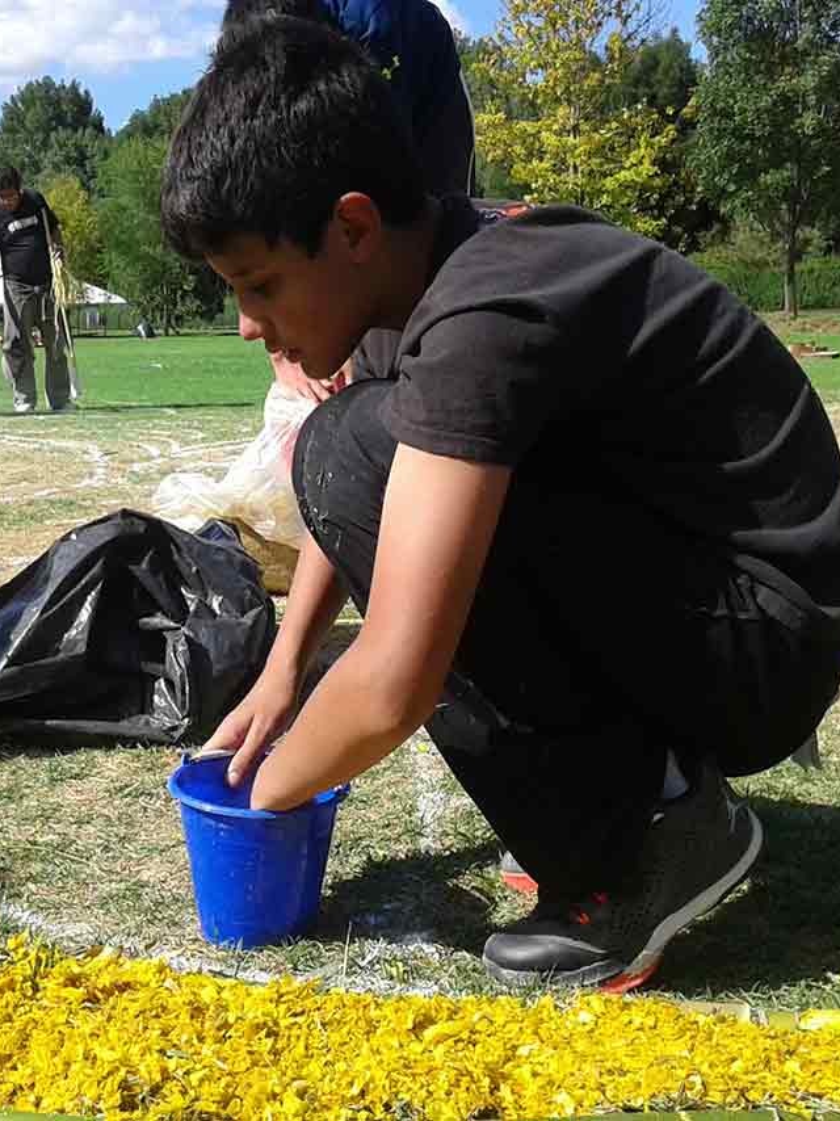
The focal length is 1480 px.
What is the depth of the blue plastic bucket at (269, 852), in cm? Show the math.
Opposite edges: (223, 753), (223, 947)
Physical size ≈ 29.4 cm
Apparent size = 947 - 753 = 194 px
Depth = focal length × physical size / apparent size = 1480 × 29.4 / 194 = 224.3 cm
